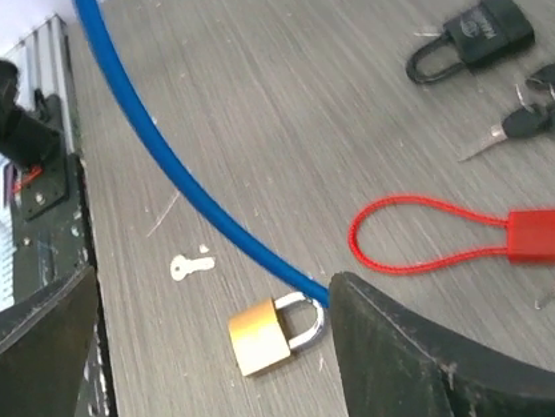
[INFO] the spot at pixel <481, 181> behind the spot at pixel <493, 399> (depth): 320 millimetres
[INFO] the spot at pixel <232, 304> distance to camera: 422 millimetres
[INFO] the spot at pixel <4, 316> vs the spot at pixel <336, 293> farther: the spot at pixel <336, 293>
[INFO] straight-line distance the spot at pixel <21, 155> to the spot at pixel <481, 181>: 496 millimetres
[INFO] nearer item, the spot at pixel <21, 155> vs the spot at pixel <453, 277>: the spot at pixel <453, 277>
[INFO] the spot at pixel <453, 277> → the spot at pixel <232, 304> length: 168 millimetres
[INFO] straight-line distance the spot at pixel <336, 293> to the spot at pixel <493, 399>: 82 millimetres
